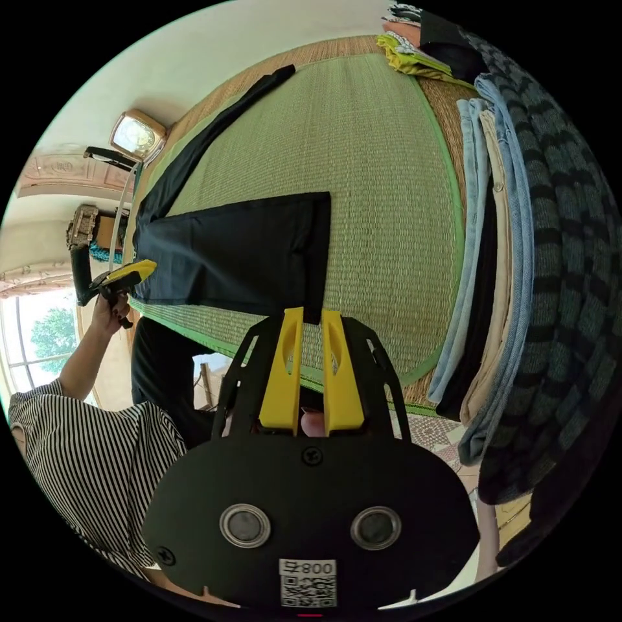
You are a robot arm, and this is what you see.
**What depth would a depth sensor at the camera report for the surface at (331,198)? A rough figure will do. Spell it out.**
eighteen centimetres

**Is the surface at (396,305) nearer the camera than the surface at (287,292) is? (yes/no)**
yes

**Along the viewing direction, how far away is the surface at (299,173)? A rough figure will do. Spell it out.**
nineteen centimetres

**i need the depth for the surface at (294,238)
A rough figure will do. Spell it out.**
twenty centimetres

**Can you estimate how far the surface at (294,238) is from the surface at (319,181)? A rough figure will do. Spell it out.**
eight centimetres

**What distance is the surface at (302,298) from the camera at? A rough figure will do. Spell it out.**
twenty centimetres

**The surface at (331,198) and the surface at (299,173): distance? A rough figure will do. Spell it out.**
seven centimetres

